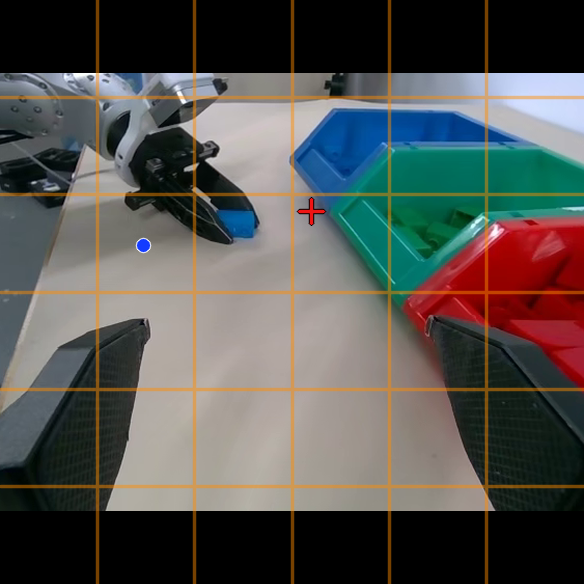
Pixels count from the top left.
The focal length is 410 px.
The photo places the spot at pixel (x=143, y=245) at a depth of 305 millimetres.
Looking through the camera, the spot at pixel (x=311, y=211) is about 379 millimetres away.
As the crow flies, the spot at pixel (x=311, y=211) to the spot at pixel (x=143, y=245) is 154 millimetres.
